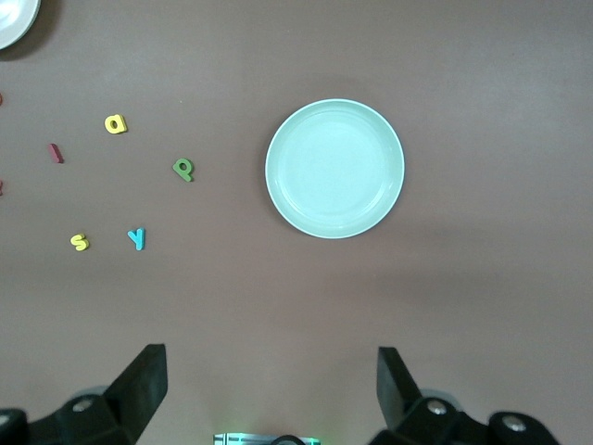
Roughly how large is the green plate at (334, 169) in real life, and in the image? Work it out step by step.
True size ≈ 20.0 cm
Edge pixels: (264, 169), (404, 169)
Size in pixels = 404 − 264 = 140 px
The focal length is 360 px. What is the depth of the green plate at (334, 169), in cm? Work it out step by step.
Distance = focal length × true size / size in pixels = 360 × 20.0 / 140 = 51.4 cm
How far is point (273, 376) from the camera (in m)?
0.623
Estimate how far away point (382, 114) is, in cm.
51.6
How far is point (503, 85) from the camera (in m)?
0.507
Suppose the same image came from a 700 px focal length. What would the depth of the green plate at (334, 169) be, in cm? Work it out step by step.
Distance = focal length × true size / size in pixels = 700 × 20.0 / 140 = 100.0 cm
